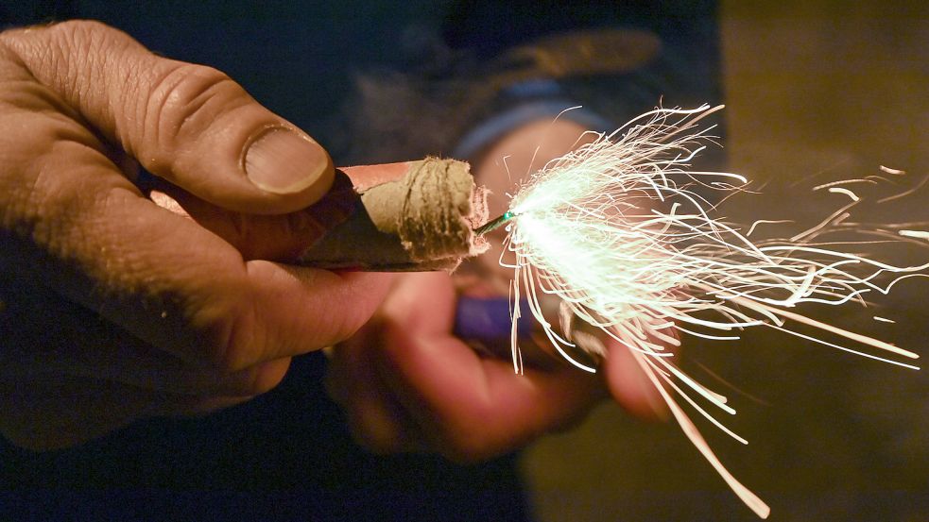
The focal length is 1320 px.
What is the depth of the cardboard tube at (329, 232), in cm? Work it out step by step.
Edges: (153, 202), (485, 189)
True size: about 7.0 cm
Size in pixels = sqrt((485 - 153)^2 + (202 - 189)^2) = 332 px
Depth = focal length * true size / size in pixels = 1320 * 7.0 / 332 = 27.8 cm
